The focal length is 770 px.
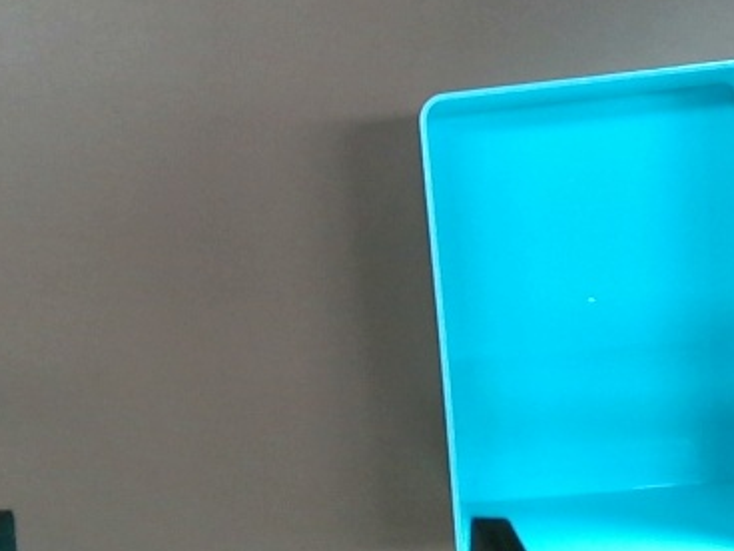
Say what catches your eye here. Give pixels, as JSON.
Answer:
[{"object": "bin", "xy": [443, 306]}]

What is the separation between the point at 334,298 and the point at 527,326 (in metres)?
0.146

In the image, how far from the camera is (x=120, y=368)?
584mm

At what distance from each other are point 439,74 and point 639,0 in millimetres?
146

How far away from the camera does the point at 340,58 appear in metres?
0.546

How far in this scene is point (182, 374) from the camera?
1.927ft

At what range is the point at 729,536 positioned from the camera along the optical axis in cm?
55.5

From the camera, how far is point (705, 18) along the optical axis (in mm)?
551

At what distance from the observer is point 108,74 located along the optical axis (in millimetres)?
542

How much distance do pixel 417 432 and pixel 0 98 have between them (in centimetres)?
40.1

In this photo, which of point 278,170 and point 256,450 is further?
point 256,450

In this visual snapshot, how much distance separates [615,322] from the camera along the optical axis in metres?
0.592

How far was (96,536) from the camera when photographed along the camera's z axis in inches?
24.04

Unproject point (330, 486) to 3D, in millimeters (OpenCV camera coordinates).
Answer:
(-30, 164, 609)

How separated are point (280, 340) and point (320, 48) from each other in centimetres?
21.7

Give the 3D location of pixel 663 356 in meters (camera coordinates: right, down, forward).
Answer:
(0.220, 0.060, 0.599)

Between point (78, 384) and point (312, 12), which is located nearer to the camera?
point (312, 12)
